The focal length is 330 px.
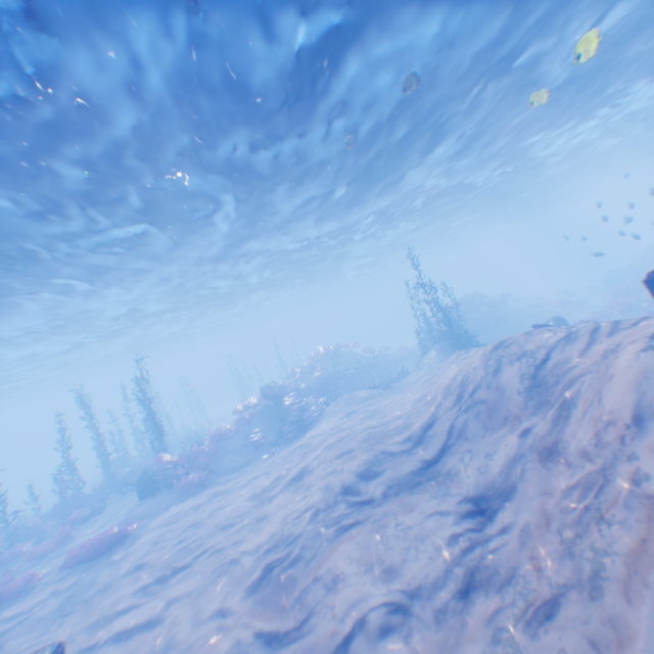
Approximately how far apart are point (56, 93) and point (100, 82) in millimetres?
1042

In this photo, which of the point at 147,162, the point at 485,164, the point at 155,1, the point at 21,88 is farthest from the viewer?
the point at 485,164

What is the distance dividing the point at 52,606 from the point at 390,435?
12.0m

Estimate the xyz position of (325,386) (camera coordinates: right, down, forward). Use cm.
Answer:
(-12, 474, 2592)

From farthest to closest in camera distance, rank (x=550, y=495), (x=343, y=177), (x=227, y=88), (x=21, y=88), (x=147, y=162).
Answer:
(x=343, y=177)
(x=147, y=162)
(x=227, y=88)
(x=21, y=88)
(x=550, y=495)

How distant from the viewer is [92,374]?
53094 millimetres

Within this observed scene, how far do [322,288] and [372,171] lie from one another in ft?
108

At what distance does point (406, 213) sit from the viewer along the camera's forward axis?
27.2 meters

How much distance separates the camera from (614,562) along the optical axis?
4020mm

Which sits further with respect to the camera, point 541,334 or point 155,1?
point 541,334

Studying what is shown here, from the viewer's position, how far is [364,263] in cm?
4206

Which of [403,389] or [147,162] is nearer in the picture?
[147,162]

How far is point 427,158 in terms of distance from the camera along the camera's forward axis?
729 inches

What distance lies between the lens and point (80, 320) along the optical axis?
2462 cm

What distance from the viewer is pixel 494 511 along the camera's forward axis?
6.41 m

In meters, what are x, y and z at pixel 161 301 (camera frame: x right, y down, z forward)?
(-13.84, -2.10, 27.42)

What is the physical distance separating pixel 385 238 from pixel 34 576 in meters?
32.7

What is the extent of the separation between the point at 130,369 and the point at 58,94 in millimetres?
65911

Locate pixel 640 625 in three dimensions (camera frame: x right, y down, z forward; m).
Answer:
(3.26, 3.11, 3.40)

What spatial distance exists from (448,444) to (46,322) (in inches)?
1049

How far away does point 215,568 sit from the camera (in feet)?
29.3

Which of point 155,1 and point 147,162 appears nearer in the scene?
point 155,1

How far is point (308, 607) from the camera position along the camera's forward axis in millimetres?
6113
